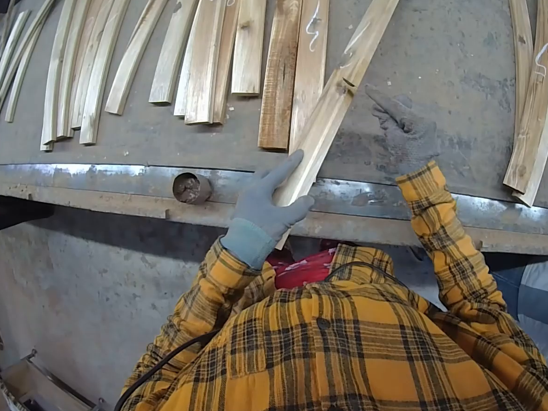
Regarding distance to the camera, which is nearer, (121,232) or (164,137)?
(164,137)

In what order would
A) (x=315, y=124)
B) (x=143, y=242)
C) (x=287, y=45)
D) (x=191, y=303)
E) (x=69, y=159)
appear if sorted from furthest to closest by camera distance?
(x=143, y=242) > (x=69, y=159) > (x=287, y=45) > (x=315, y=124) > (x=191, y=303)

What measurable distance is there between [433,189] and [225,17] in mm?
488

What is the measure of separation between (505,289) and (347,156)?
1.874 feet

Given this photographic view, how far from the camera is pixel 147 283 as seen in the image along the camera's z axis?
149.3 cm

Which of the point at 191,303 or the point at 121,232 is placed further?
the point at 121,232

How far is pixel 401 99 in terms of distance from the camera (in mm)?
329

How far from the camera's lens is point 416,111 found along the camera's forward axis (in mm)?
312

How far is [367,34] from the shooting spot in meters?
0.372

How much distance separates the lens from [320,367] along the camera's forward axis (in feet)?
0.579

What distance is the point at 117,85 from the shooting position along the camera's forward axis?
0.538 metres

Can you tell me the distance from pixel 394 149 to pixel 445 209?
0.103 metres

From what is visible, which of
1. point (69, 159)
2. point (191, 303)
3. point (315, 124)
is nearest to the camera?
point (191, 303)

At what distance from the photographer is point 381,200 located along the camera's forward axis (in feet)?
1.517

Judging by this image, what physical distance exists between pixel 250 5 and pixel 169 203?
0.419m

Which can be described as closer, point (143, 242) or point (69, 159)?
point (69, 159)

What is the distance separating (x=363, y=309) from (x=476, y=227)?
36.7 centimetres

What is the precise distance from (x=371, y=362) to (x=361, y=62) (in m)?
0.376

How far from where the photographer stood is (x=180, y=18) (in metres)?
0.496

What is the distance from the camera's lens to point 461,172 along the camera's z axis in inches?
17.06

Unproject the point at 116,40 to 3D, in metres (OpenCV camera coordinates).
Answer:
(-0.405, -0.414, 0.552)

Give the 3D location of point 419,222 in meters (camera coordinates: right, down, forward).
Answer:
(0.201, 0.023, 0.358)

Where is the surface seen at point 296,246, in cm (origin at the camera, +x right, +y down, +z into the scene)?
(10.4, 19.1, 131.2)
